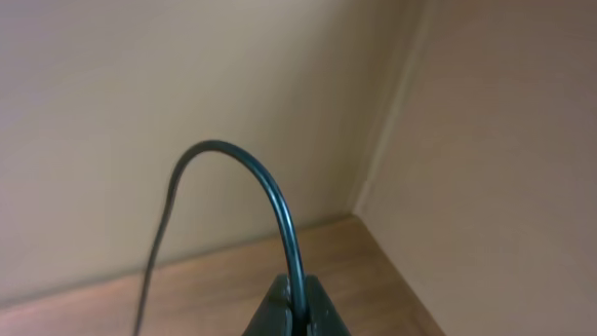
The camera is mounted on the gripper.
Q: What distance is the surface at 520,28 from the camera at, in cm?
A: The surface at 520,28 sits about 46.5 centimeters away.
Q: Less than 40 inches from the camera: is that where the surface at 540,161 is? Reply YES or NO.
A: YES
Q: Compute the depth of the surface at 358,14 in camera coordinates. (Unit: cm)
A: I'd estimate 54.0 centimeters.
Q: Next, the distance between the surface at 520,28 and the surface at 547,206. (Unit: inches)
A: My estimate is 10.0 inches.
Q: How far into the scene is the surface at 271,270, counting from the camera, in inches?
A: Its depth is about 29.1 inches.
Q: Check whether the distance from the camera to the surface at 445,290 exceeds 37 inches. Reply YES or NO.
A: NO
